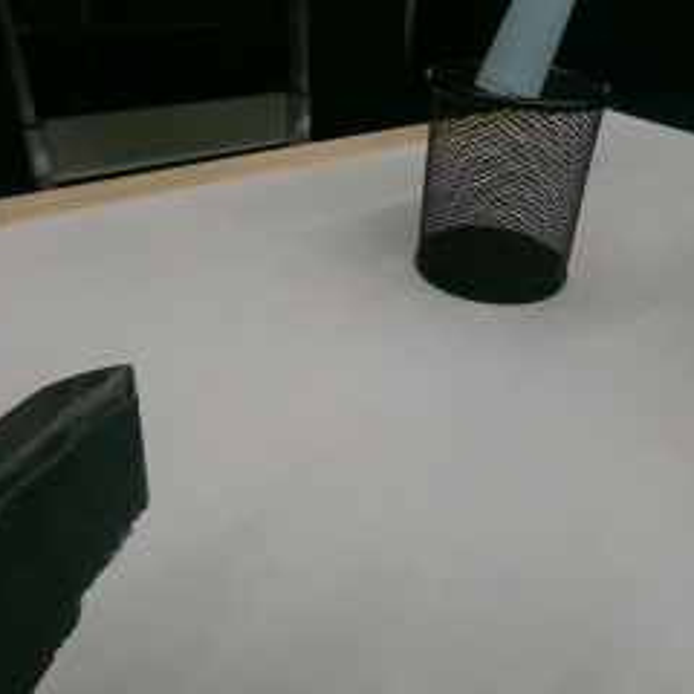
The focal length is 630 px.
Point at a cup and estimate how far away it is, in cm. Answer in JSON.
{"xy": [513, 180], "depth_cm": 28.2}
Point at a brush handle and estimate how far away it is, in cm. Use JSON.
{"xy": [521, 44], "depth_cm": 27.5}
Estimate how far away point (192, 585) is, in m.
0.175
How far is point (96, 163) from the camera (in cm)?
164.1
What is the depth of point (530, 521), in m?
0.203
